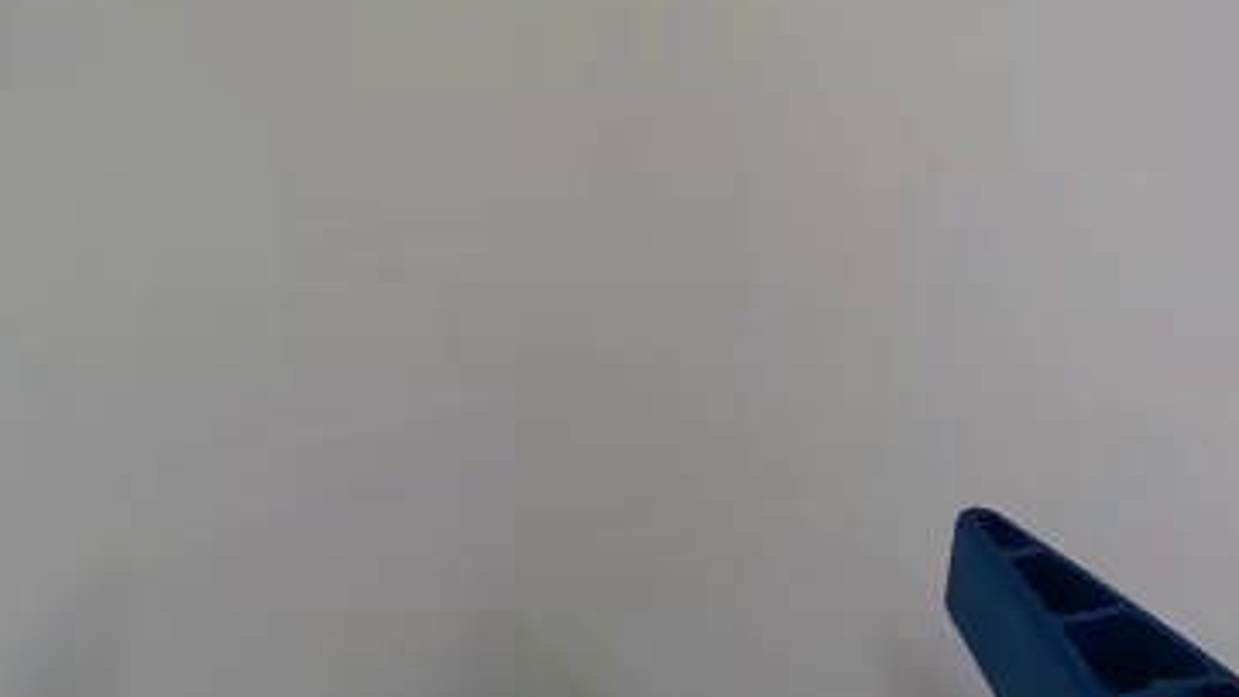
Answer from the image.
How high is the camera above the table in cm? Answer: 17
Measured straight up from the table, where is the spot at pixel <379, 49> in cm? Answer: 0
